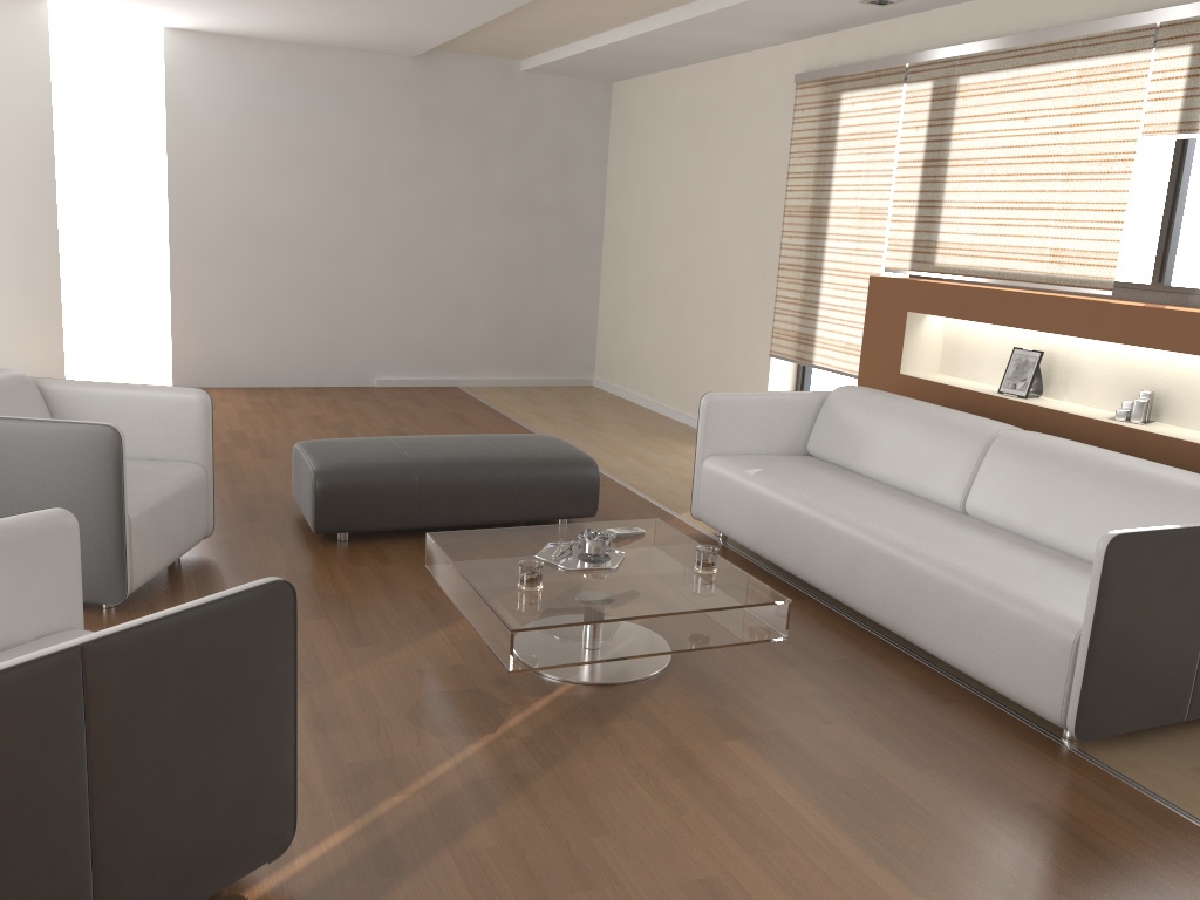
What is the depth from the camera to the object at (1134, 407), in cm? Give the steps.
Edge pixels: (1115, 412), (1151, 412)
True size across the view ≈ 14.5 cm
Size in the image = 1151 - 1115 = 36 px
Focal length ≈ 1040 px
Depth = focal length * true size / size in the image = 1040 * 14.5 / 36 = 418.9 cm
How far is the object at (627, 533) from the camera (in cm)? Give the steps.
Edge pixels: (607, 532), (645, 530)
True size across the view ≈ 13.7 cm
Size in the image = sqrt((645 - 607)^2 + (532 - 530)^2) = 38 px
Depth = focal length * true size / size in the image = 1040 * 13.7 / 38 = 374.9 cm
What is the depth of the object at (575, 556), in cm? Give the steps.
Edge pixels: (535, 556), (624, 556)
True size across the view ≈ 29.4 cm
Size in the image = 624 - 535 = 89 px
Depth = focal length * true size / size in the image = 1040 * 29.4 / 89 = 343.6 cm
